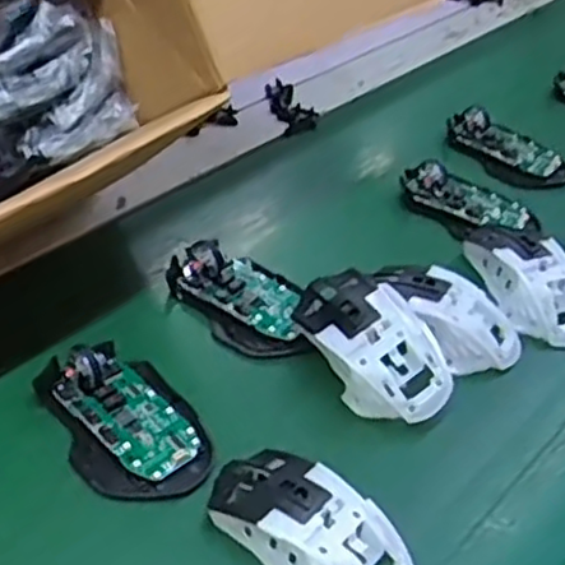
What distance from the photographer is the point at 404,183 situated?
0.694 meters

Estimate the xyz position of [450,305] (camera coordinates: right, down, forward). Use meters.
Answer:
(0.109, 0.015, 0.552)

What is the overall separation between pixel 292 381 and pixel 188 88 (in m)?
0.197

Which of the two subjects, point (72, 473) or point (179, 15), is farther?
point (179, 15)

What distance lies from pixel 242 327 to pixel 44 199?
16.4cm

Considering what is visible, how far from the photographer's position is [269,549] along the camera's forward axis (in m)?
0.432

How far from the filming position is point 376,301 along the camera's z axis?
1.695ft

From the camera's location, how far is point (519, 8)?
1.039 meters

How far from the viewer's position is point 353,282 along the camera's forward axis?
0.553 metres

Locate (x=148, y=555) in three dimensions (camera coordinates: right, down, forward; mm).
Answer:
(-68, 139, 431)

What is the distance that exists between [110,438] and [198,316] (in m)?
0.121

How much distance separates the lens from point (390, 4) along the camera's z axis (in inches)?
24.43

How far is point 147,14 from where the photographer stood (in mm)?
547

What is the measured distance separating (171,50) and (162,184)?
0.552 ft

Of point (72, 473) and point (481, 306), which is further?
point (481, 306)

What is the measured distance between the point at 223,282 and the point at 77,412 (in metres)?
0.143

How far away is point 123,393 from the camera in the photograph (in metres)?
0.502

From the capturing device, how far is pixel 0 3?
0.538 m

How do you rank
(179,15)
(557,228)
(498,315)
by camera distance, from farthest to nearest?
(557,228)
(498,315)
(179,15)

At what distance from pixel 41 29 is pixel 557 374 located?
392 mm

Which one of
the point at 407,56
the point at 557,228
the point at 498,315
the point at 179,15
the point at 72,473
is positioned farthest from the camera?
the point at 407,56

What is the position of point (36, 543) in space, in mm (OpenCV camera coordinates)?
(-125, 133, 431)

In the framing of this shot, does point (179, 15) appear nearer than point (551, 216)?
Yes
